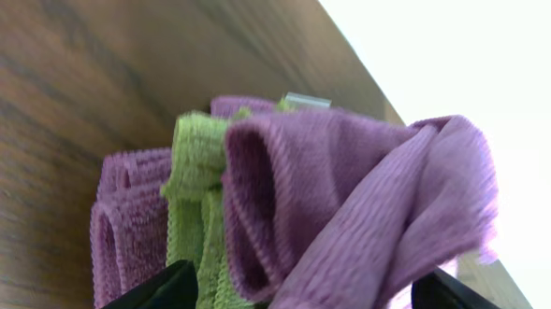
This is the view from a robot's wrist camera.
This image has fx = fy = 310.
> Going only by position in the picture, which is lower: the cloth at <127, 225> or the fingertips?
the fingertips
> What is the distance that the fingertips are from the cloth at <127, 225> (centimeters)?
6.0 centimeters
